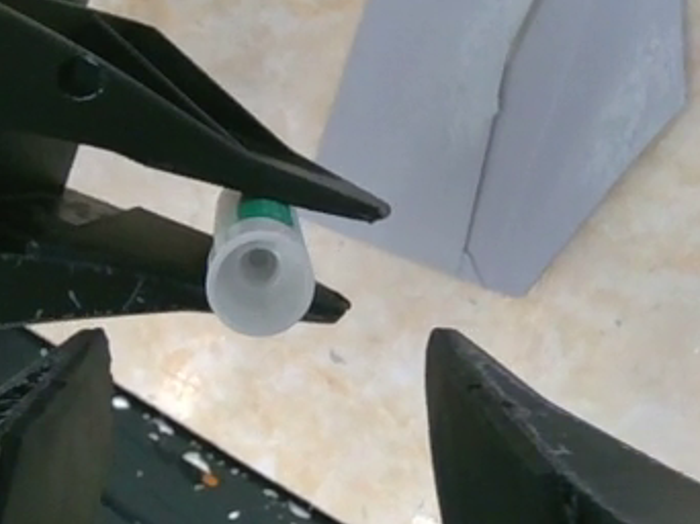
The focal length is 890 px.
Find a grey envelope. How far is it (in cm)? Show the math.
Position in the image: (516, 82)
Opposite edges: (366, 2), (679, 105)
Size in pixels = √((679 - 366)² + (105 - 2)²) = 330 px
Actual size ≈ 16.6 cm
Depth = focal length · actual size / size in pixels = 890 · 16.6 / 330 = 44.8 cm
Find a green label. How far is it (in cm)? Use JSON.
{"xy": [250, 207], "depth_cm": 17.7}
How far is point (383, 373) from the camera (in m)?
0.460
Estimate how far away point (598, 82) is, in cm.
40.8
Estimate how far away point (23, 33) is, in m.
0.148
